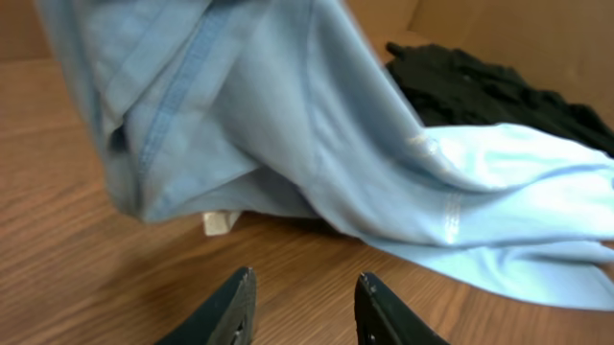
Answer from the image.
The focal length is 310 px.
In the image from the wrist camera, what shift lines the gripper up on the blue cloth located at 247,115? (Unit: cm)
Left 2.6 cm / up 3.5 cm
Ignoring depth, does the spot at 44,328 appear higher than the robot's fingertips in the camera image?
No
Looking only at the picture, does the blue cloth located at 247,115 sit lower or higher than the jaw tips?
Higher
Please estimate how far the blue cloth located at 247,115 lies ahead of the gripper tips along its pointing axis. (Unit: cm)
6.3 cm
